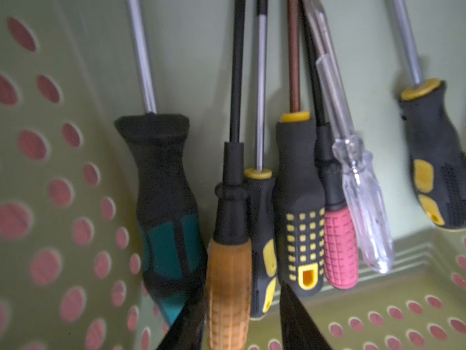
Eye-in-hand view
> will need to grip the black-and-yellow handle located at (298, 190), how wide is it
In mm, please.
Around 26 millimetres.
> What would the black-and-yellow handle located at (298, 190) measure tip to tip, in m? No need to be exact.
Around 0.09 metres.
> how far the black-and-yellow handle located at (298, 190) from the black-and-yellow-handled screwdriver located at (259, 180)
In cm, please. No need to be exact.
Around 2 centimetres.
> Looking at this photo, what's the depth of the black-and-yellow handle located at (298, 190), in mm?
Around 96 millimetres.
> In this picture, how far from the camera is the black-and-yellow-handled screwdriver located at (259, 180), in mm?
Around 98 millimetres.
